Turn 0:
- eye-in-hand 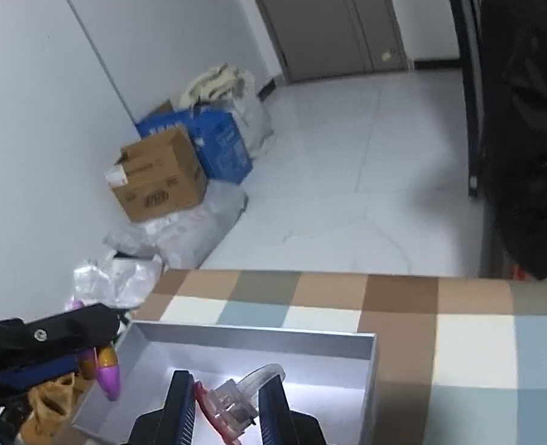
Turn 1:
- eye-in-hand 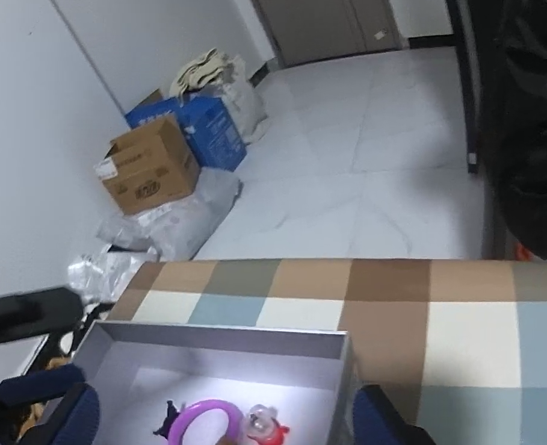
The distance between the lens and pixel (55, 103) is 1.00 m.
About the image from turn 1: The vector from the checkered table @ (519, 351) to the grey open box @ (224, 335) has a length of 0.18 m.
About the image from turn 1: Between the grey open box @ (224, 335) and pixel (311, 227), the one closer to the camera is the grey open box @ (224, 335).
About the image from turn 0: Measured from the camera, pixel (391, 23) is 1.98 m away.
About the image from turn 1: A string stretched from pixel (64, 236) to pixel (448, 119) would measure 1.38 m.
